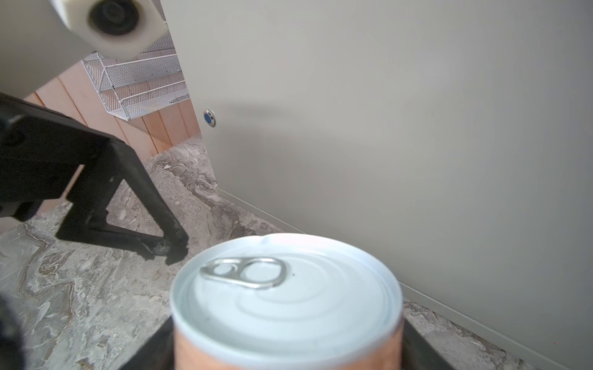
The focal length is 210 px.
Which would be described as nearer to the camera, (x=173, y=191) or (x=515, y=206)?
(x=515, y=206)

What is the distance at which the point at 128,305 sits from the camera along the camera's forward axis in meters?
0.290

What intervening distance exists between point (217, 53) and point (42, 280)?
1.427ft

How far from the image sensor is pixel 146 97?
538 millimetres

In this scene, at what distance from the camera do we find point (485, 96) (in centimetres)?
13.6

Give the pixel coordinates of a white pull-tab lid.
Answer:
[285, 298]

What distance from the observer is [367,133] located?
0.196m

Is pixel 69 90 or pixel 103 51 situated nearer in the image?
pixel 103 51

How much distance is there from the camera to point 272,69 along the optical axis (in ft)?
0.738

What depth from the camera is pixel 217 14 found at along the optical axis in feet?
0.768

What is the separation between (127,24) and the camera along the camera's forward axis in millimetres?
93

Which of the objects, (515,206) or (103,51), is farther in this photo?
(515,206)

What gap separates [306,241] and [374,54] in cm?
14.8

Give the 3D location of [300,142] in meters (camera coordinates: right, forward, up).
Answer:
(0.022, 0.251, 0.043)

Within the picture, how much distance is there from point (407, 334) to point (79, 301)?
0.425 metres

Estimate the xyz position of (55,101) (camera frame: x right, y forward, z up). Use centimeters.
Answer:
(-53.7, 49.1, 17.6)

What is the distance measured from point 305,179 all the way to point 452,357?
0.239 metres

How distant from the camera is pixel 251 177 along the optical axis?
1.164ft
